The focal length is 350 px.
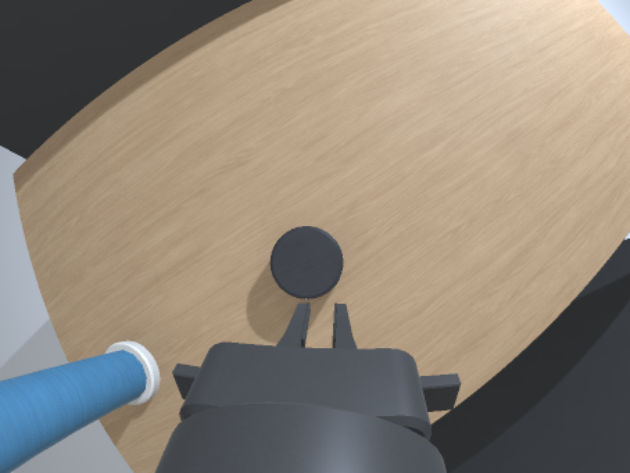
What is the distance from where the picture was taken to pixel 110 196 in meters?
0.462

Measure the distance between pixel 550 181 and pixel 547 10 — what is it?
0.385m

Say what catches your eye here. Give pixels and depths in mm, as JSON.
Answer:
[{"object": "can", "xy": [307, 262], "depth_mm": 394}]

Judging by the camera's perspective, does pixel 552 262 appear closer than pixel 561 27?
Yes

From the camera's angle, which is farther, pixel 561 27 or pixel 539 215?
pixel 561 27

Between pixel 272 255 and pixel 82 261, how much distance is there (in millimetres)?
313

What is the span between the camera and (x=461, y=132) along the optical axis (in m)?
0.440

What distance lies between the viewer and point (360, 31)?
1.559ft

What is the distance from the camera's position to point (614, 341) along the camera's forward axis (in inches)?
20.54

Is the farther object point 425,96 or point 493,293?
point 425,96

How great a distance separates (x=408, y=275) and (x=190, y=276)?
0.280 m

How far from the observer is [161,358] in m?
0.423

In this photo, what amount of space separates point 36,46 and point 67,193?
25.4cm

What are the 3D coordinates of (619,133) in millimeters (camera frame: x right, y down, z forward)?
(537, -168, 422)

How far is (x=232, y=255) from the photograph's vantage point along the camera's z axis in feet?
1.433

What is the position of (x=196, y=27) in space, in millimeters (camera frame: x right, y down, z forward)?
(-245, -402, 567)

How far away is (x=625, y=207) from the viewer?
0.404 meters

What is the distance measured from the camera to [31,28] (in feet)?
1.127
